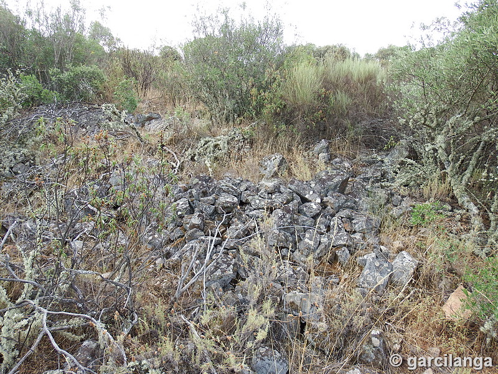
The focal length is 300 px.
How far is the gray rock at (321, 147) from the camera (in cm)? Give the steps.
Edge pixels: (311, 151), (329, 151)
Physical size ~ 27.4 cm
Size in the image = 329 - 311 = 18 px
Distance from the camera = focal length * physical size / size in the image = 300 * 27.4 / 18 = 456.7 cm
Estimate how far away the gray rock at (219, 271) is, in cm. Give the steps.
Edge pixels: (232, 257), (208, 288)
Physical size ~ 34.7 cm
Size in the image = sqrt((232 - 208)**2 + (288 - 257)**2) = 39 px
Distance from the camera = focal length * physical size / size in the image = 300 * 34.7 / 39 = 266.9 cm
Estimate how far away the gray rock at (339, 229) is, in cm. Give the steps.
Edge pixels: (335, 216), (342, 246)
Physical size ~ 32.2 cm
Size in the image = sqrt((342 - 335)**2 + (246 - 216)**2) = 31 px
Distance from the camera = focal length * physical size / size in the image = 300 * 32.2 / 31 = 311.6 cm
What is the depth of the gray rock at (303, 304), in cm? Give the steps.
Edge pixels: (282, 304), (322, 309)
Physical size ~ 30.6 cm
Size in the image = sqrt((322 - 282)**2 + (309 - 304)**2) = 40 px
Distance from the camera = focal length * physical size / size in the image = 300 * 30.6 / 40 = 229.5 cm
